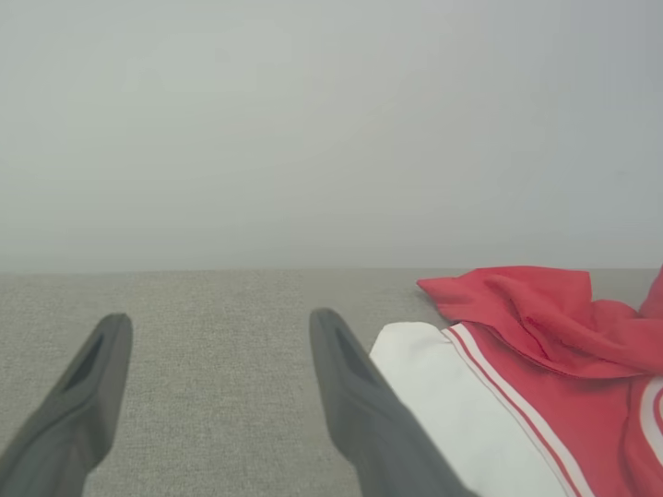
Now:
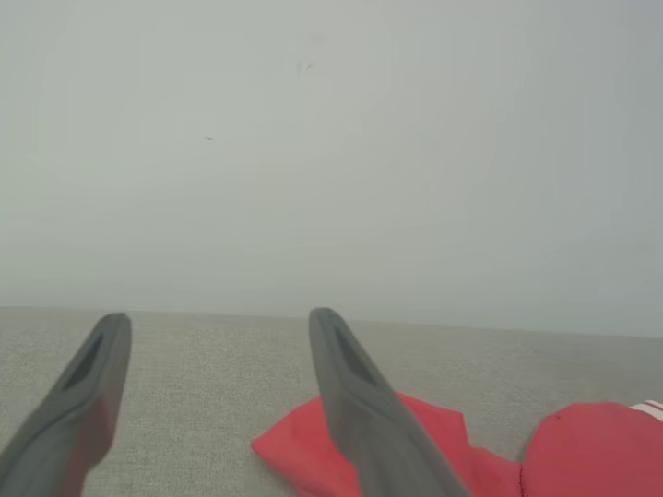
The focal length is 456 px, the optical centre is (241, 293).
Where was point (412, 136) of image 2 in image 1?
[383, 62]
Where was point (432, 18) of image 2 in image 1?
out of view
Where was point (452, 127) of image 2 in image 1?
[426, 49]
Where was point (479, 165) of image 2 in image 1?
[455, 92]
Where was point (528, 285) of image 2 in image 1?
[508, 221]
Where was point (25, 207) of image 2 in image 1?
out of view
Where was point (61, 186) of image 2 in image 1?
out of view
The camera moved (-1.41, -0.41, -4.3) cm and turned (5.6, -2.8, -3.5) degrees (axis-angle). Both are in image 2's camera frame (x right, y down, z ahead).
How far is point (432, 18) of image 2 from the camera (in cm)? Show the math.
Same point in image 1: out of view, so can't triangulate
Depth ~ 51.1 cm
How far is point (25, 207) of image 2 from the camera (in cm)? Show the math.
Same point in image 1: out of view, so can't triangulate
Depth ~ 58.5 cm
